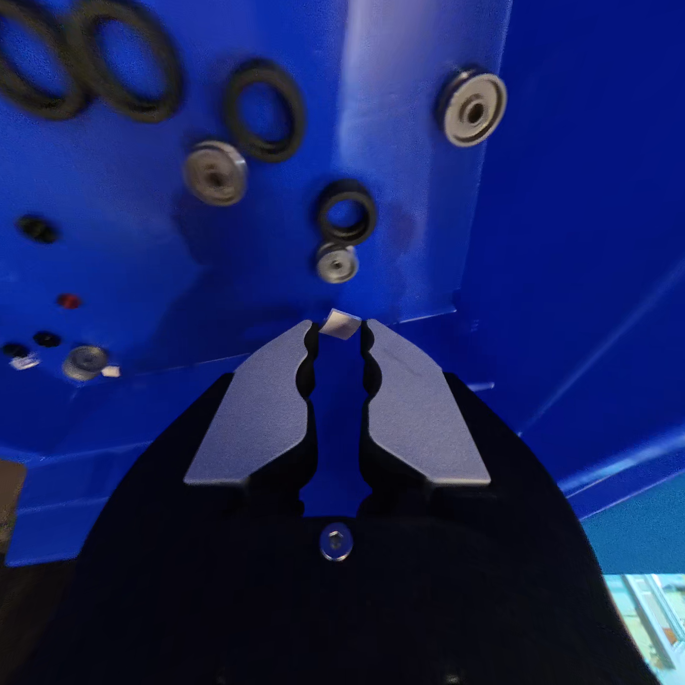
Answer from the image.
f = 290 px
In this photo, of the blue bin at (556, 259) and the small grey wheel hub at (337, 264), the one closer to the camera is the blue bin.
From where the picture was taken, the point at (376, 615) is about 4.2 centimetres away.
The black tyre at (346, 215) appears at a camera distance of 12.0 centimetres.
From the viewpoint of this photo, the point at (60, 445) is 18.1 centimetres away.
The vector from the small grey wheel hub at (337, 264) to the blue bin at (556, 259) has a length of 7.9 centimetres.
